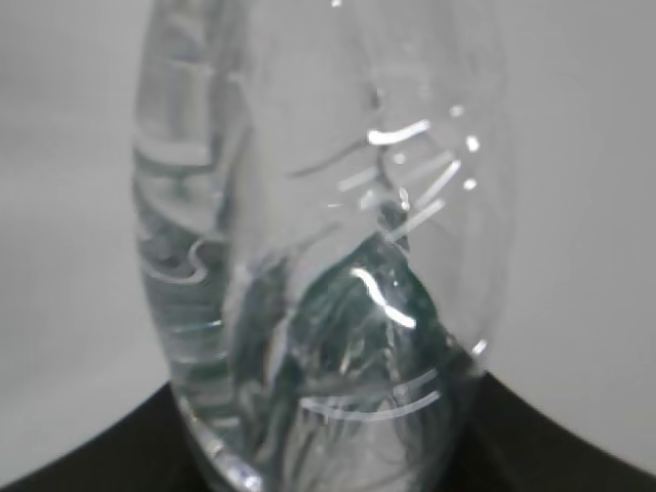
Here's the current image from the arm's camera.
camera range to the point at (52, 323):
26.2 centimetres
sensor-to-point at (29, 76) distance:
24.2 centimetres
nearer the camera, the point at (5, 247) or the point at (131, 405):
the point at (5, 247)
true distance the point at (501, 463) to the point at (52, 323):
25.9 centimetres
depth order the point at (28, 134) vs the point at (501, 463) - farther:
the point at (28, 134)
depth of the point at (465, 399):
8.3 centimetres
